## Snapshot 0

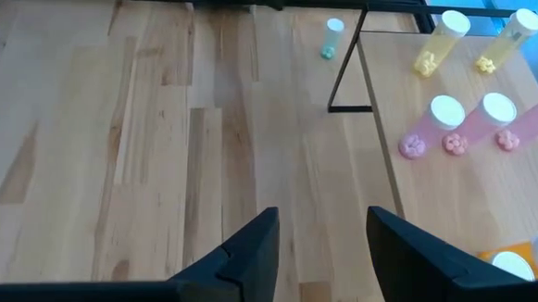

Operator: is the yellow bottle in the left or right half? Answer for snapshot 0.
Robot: Right
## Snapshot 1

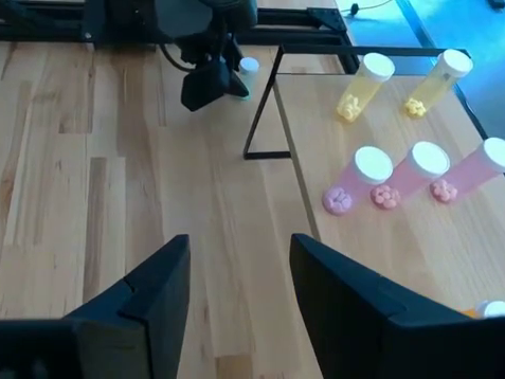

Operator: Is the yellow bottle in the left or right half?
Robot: Right
